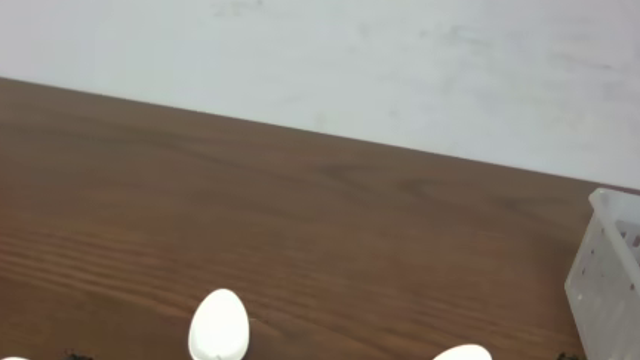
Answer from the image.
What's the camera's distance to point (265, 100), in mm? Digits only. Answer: 605
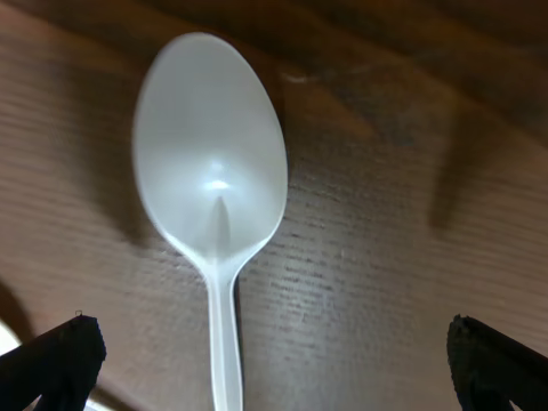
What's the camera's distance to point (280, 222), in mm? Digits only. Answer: 103
